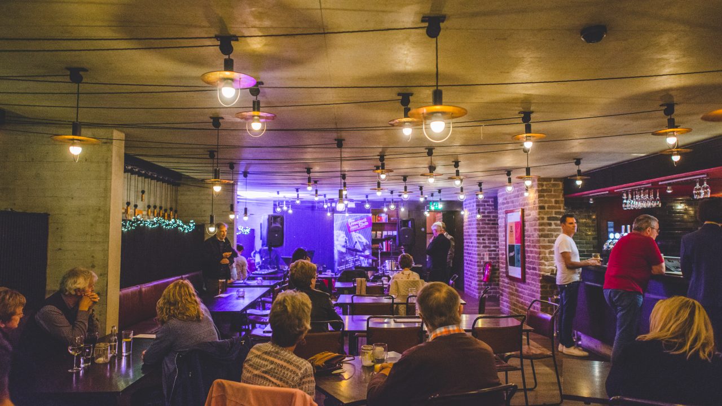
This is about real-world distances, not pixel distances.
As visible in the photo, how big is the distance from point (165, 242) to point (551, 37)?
24.9ft

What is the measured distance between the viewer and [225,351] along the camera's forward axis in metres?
2.68

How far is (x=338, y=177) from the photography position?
409 inches

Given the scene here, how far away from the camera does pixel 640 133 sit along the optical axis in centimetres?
563

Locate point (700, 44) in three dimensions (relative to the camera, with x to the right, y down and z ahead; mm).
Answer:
(2280, -1067, 3051)

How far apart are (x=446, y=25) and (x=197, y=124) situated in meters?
3.59

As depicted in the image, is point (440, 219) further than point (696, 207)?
Yes

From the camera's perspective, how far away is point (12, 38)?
10.0ft

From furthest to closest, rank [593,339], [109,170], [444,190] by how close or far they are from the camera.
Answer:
1. [444,190]
2. [593,339]
3. [109,170]

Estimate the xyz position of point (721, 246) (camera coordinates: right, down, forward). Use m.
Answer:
(3.06, 0.37, 3.86)

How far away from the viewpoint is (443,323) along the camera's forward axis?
2219 mm

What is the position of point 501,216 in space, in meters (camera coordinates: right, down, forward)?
(3.39, 0.32, 10.94)

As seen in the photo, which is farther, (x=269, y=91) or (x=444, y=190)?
(x=444, y=190)

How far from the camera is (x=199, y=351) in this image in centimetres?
257

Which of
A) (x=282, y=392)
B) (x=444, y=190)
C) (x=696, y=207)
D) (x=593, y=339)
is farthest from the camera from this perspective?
(x=444, y=190)

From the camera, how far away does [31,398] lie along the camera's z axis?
8.19 feet

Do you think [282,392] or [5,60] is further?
[5,60]

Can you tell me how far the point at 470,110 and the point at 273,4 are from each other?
266cm

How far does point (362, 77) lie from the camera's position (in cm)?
368

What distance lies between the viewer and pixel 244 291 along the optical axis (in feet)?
21.6

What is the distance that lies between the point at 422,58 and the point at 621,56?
1428 mm

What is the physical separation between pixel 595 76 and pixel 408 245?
1088 centimetres

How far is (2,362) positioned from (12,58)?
2.42 metres
